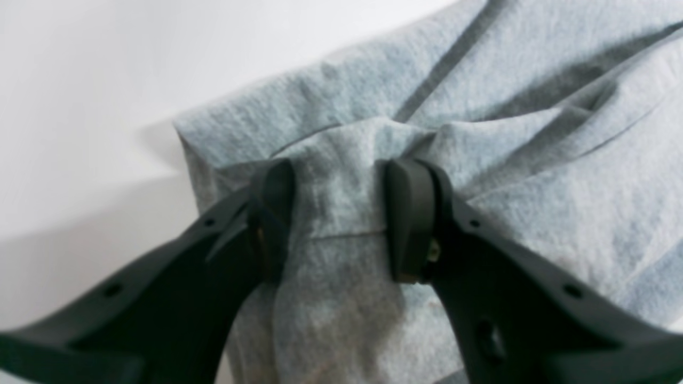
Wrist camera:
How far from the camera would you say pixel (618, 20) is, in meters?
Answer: It's about 0.131 meters away.
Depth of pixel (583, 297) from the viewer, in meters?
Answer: About 0.057 meters.
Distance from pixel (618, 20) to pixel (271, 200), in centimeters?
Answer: I'd say 17.5 centimeters.
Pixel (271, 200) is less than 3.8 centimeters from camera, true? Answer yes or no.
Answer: No.
